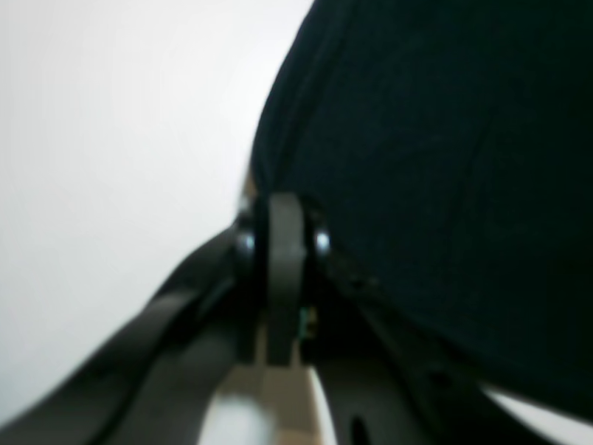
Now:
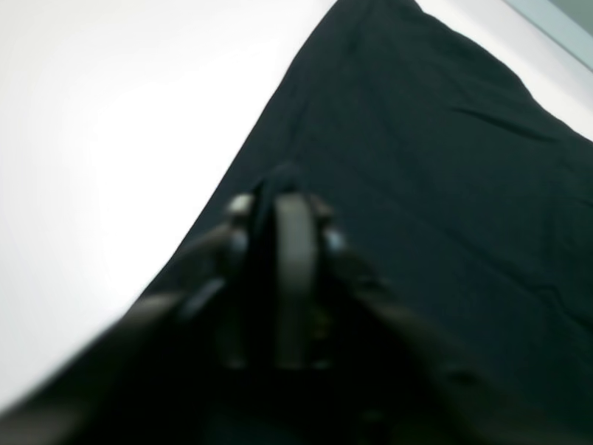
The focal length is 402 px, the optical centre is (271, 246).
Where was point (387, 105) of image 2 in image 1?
out of view
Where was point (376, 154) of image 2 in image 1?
out of view
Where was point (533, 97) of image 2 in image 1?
out of view
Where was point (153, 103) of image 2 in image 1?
out of view
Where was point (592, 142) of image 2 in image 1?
out of view
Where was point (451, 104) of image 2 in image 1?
out of view
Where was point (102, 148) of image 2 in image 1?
out of view
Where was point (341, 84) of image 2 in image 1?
out of view
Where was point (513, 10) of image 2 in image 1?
out of view
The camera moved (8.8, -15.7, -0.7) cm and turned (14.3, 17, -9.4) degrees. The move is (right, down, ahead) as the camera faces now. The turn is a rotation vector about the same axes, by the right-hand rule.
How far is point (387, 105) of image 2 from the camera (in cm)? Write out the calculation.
Same point in image 1: out of view, so can't triangulate
Estimated depth ≈ 31.1 cm
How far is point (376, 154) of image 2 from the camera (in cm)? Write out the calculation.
Same point in image 1: out of view, so can't triangulate
Estimated depth ≈ 28.6 cm
